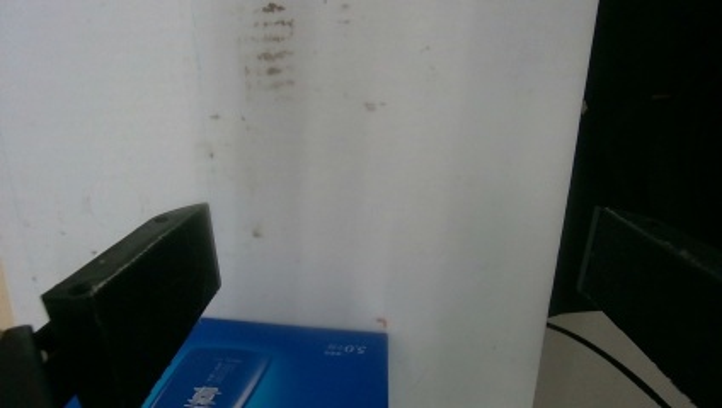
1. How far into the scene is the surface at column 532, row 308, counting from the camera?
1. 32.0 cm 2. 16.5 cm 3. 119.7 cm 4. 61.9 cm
1. 32.0 cm
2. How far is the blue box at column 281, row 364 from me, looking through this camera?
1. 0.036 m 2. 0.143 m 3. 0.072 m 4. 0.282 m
4. 0.282 m
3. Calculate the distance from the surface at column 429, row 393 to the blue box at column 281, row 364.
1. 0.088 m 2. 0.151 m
2. 0.151 m
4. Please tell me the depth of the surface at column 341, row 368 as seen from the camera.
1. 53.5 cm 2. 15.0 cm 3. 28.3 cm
3. 28.3 cm
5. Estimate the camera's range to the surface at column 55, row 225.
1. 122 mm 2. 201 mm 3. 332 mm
3. 332 mm
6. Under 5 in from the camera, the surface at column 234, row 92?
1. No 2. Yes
1. No
